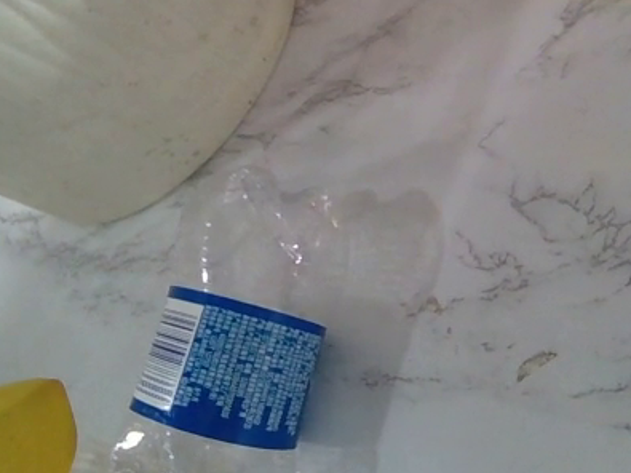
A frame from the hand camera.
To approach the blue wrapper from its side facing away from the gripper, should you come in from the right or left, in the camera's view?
left
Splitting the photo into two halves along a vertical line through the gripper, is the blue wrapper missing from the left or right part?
right
